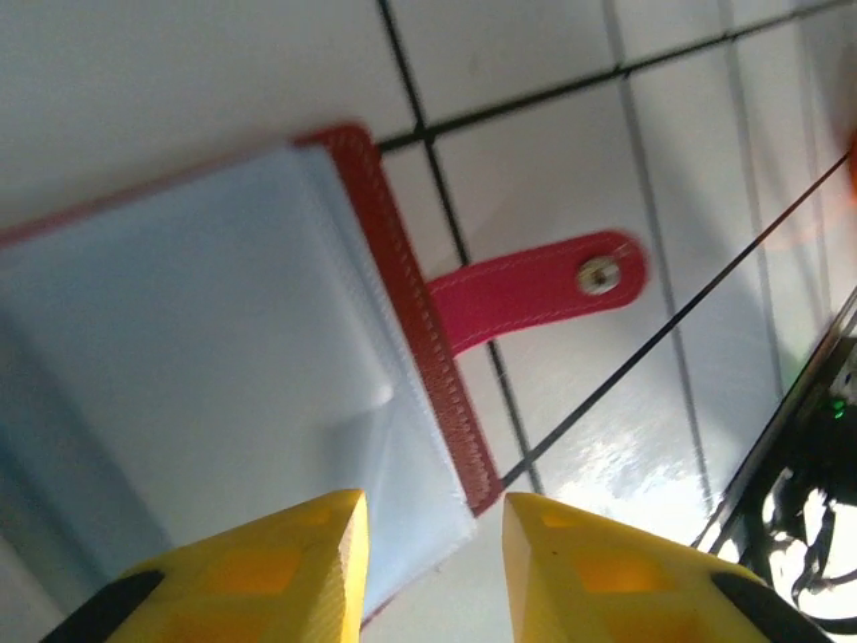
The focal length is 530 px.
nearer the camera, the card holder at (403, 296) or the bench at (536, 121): card holder
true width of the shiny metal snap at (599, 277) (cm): 1.1
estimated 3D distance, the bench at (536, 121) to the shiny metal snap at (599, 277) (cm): 5.7
